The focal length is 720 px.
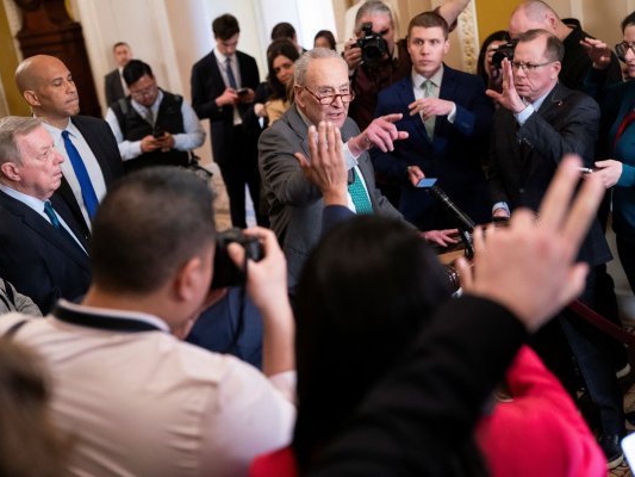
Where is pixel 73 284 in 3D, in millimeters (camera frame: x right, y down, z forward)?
(-796, 149, 2324)

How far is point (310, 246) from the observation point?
84.4 inches

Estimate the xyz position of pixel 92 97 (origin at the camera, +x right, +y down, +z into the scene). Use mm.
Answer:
(-2364, -1482, 7487)

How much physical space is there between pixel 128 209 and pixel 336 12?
416cm

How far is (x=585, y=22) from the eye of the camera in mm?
3399

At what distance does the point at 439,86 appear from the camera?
3106 millimetres

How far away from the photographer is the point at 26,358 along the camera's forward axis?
31.1 inches

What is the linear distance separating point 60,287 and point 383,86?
1958 mm

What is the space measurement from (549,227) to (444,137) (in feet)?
7.80

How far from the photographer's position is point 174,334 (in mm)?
1231

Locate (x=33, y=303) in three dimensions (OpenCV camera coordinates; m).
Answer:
(-0.83, 0.19, 2.09)

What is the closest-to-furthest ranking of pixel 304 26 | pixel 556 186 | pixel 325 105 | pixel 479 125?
1. pixel 556 186
2. pixel 325 105
3. pixel 479 125
4. pixel 304 26

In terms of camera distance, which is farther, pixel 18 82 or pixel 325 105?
pixel 18 82

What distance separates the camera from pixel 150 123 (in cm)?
439

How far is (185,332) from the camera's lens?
1.27 m

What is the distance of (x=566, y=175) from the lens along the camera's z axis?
2.32 feet

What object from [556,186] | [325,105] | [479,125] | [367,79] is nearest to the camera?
[556,186]

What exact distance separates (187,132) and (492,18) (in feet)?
6.32

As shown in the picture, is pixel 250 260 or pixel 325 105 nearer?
pixel 250 260

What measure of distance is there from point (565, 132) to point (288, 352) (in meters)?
1.66

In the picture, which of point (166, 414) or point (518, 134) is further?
point (518, 134)

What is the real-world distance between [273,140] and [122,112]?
2.41 m

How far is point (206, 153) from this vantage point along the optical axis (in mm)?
8083
